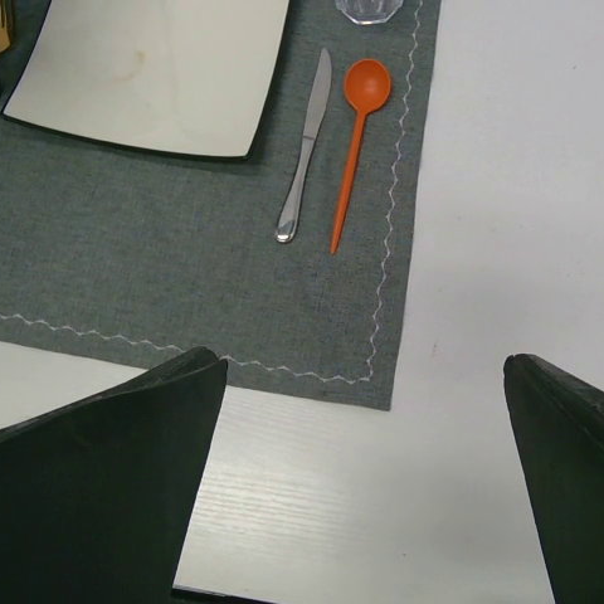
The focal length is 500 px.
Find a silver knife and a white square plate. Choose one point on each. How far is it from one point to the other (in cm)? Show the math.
Silver knife: at (318, 97), depth ≈ 44.4 cm
White square plate: at (167, 76), depth ≈ 43.6 cm
Offset across the image ≈ 13.5 cm
Depth offset = 44.4 − 43.6 = 0.8 cm
Total distance = √(offset across the image² + depth offset²) = √(13.5² + 0.8²) = 13.5 cm
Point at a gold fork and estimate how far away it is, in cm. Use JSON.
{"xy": [3, 32], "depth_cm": 44.6}
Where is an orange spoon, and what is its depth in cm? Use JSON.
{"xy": [366, 78], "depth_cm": 43.7}
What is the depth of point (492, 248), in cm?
42.3
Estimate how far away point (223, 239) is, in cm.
41.8
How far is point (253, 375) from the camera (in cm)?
39.7
